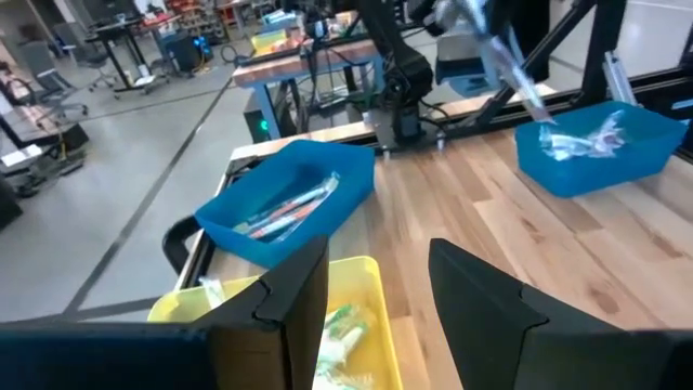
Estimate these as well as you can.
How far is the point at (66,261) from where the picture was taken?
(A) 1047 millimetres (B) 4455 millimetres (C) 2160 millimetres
(C) 2160 millimetres

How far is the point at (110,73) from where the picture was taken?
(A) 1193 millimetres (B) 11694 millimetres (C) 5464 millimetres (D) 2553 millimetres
(C) 5464 millimetres

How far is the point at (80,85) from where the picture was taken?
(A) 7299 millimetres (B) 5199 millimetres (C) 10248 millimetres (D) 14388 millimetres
(B) 5199 millimetres

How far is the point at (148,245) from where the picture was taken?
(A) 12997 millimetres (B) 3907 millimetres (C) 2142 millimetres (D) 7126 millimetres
(C) 2142 millimetres

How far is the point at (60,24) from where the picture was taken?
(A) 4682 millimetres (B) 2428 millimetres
(A) 4682 millimetres

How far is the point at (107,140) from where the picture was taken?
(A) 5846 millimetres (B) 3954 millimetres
(B) 3954 millimetres

